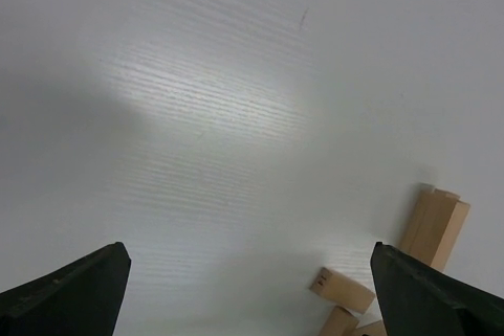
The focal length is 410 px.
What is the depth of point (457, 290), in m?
0.094
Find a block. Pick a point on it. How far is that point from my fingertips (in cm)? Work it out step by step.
Where the fingertips would meet: at (247, 251), depth: about 14.9 cm
Block: at (332, 286), depth: about 38.3 cm
Ahead = object depth - fingertip depth = 38.3 - 14.9 = 23.4 cm
Right of the fingertips: about 6.9 cm
Down from the fingertips: about 6.2 cm
Distance = sqrt(ahead^2 + right^2 + down^2) = sqrt(23.4^2 + 6.9^2 + 6.2^2) = 25.2 cm
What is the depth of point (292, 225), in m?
0.350
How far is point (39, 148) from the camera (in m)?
0.236
